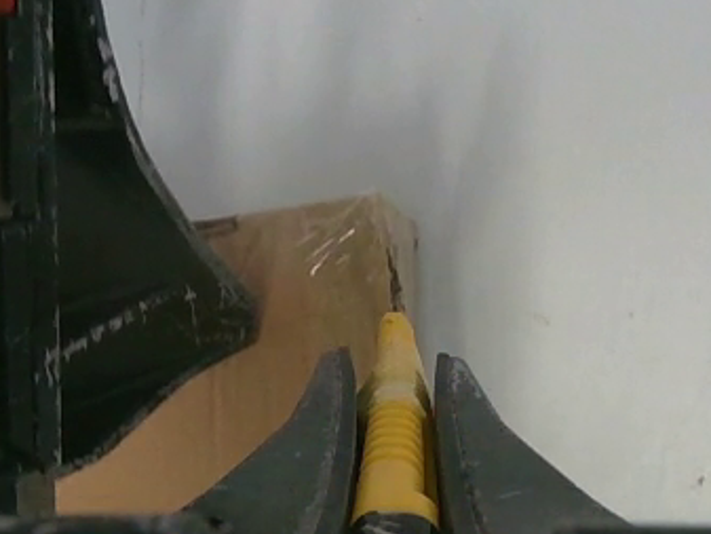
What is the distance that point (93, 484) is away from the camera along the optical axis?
23.0cm

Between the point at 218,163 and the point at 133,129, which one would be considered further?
the point at 218,163

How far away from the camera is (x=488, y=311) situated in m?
0.232

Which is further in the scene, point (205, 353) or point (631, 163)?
point (631, 163)

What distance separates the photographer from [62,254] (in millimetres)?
153

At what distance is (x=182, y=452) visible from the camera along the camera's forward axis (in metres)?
0.224

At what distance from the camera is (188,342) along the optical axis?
19.2 cm

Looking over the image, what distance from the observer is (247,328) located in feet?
0.699

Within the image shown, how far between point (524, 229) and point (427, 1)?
8.0 centimetres

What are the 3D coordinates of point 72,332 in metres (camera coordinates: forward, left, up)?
(0.158, 0.053, -0.012)

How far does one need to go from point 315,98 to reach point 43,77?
0.144 metres

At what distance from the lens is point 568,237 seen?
0.753 feet

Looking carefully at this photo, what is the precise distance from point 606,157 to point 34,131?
0.160 meters

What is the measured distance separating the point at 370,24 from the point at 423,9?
1.7cm

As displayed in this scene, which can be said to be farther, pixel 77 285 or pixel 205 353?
pixel 205 353

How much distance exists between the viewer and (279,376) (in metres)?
0.215

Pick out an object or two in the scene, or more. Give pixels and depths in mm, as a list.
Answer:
- yellow utility knife (393,444): 109 mm

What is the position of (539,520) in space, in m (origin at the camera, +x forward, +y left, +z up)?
(0.076, -0.017, -0.024)
